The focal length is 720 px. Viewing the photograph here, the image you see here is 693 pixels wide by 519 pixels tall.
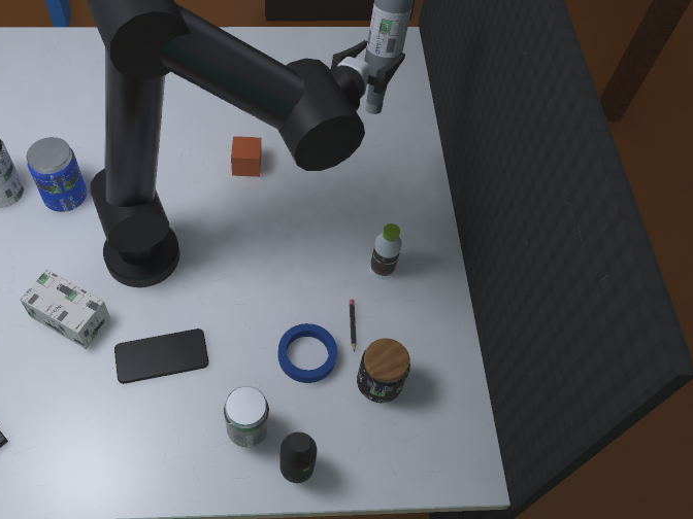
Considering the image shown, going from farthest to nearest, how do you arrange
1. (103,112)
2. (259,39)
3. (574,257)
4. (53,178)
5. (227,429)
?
1. (259,39)
2. (103,112)
3. (53,178)
4. (227,429)
5. (574,257)

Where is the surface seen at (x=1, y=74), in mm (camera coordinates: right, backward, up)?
(-781, -1596, 419)

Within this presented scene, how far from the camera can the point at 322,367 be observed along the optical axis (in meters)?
1.266

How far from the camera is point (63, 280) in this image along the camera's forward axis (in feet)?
4.131

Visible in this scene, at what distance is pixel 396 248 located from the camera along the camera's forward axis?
51.93 inches

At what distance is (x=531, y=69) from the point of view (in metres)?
1.067

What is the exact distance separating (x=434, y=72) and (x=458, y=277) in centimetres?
50.7

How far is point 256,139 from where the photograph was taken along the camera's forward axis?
1.483m

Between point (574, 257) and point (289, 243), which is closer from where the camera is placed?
point (574, 257)

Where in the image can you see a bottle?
(385,42)

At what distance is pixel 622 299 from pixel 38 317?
0.963 m

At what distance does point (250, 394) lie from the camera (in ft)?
3.742

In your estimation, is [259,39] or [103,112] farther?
[259,39]

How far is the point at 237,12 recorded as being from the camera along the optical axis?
268.2cm

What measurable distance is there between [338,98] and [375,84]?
15.3cm

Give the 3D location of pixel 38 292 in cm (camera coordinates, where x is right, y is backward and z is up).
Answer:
(-54.0, -124.2, -5.9)

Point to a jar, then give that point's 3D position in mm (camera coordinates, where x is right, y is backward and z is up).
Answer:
(56,174), at (-540, -1319, 159)

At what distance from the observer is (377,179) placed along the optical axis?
1.528 meters

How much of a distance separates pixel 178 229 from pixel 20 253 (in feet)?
1.002
